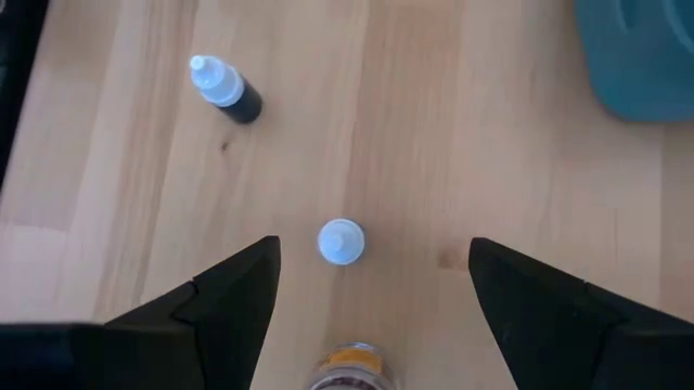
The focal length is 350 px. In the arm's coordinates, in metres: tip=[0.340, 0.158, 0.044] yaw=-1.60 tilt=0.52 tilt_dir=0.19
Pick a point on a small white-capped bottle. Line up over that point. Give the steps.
Small white-capped bottle: at (341, 241)
Going straight down, the gripper lands at: (382, 251)
Gap right in the image ≈ -0.014 m
Gap up in the image ≈ 0.004 m
Image right, in the arm's axes = (cos(yaw), sin(yaw)) = (cos(-1.60), sin(-1.60)) = (-0.029, -1.000)
Image up, in the arm's axes = (-sin(yaw), cos(yaw)) = (1.000, -0.029)
Move = gap right × image right + gap up × image up = -0.014 × (-0.029, -1.000) + 0.004 × (1.000, -0.029) = (0.004, 0.014) m
Goal = tip + move = (0.340, 0.158) + (0.004, 0.014) = (0.344, 0.172) m
Distance to move = √(0.004² + 0.014²) = 0.015 m
Already lined up (within 0.02 m)? 0.015 < 0.02, so yes
